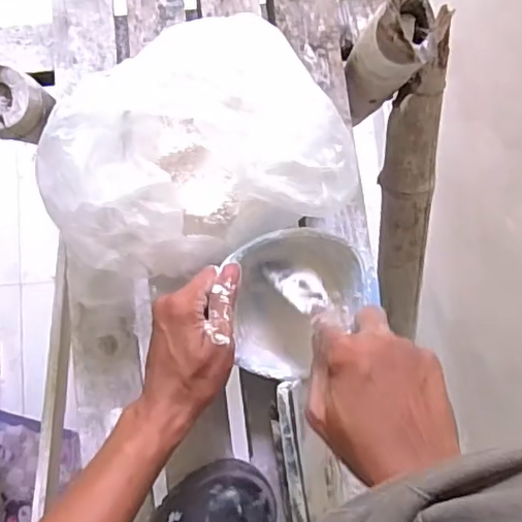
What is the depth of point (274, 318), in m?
0.483
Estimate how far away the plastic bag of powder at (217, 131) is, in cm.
50.7
